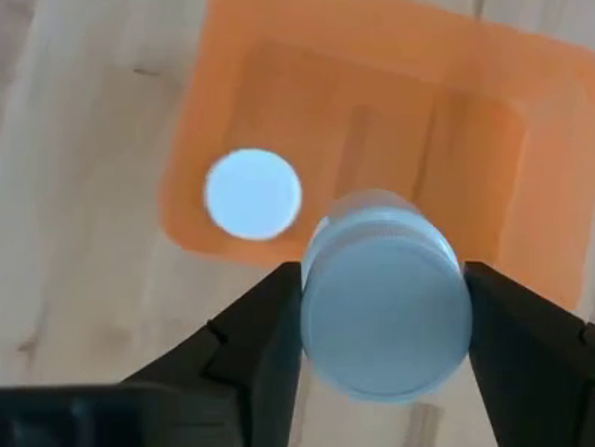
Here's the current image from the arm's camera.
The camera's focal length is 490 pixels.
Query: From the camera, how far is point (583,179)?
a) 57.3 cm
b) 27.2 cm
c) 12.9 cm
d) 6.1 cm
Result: b) 27.2 cm
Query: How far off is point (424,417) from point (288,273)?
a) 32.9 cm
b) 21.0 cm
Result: b) 21.0 cm
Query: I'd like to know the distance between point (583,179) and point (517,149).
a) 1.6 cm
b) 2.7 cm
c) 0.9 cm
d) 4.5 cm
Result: d) 4.5 cm
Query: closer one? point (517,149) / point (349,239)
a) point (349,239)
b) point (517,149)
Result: a) point (349,239)
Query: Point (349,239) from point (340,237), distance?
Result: 0.4 cm.
